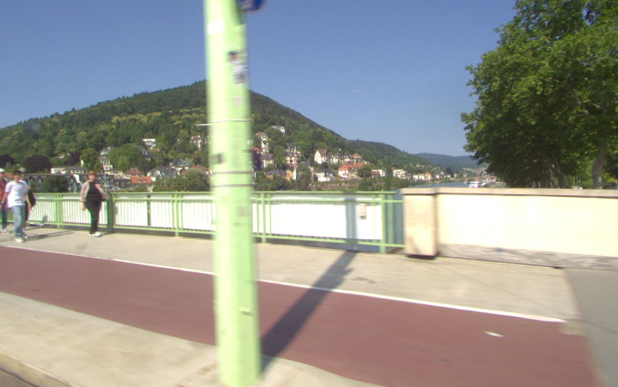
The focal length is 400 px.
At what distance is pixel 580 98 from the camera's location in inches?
1149

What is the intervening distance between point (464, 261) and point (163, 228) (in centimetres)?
685

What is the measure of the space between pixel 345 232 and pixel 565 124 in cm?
3514

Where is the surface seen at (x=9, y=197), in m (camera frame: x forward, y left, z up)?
(9.33, 7.28, -0.09)

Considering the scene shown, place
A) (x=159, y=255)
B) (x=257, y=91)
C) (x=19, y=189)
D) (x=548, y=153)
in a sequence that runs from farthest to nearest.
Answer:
(x=548, y=153) > (x=19, y=189) > (x=159, y=255) > (x=257, y=91)

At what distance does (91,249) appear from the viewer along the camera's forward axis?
25.6 ft

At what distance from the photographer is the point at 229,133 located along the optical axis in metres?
2.72

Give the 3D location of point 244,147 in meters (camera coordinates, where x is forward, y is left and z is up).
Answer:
(2.75, 0.45, 0.31)

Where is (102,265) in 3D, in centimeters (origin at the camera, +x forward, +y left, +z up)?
(643, 339, -113)

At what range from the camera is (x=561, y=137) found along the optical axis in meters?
35.9

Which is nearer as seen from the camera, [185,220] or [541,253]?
[541,253]

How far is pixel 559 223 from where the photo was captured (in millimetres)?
6213

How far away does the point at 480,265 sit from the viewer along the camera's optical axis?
6.48 meters

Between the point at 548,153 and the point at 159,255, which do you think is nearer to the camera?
the point at 159,255

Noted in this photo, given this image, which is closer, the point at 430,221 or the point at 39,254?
the point at 430,221

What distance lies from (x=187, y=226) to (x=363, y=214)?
14.4ft

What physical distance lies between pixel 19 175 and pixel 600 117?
29.6 meters

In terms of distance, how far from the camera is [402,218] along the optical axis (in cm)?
704

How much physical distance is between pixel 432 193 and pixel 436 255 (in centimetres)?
96

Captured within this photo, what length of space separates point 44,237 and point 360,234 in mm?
7724

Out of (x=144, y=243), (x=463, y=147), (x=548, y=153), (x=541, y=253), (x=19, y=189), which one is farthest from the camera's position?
(x=463, y=147)

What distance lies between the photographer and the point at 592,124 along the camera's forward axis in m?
25.8

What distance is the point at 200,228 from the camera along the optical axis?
364 inches
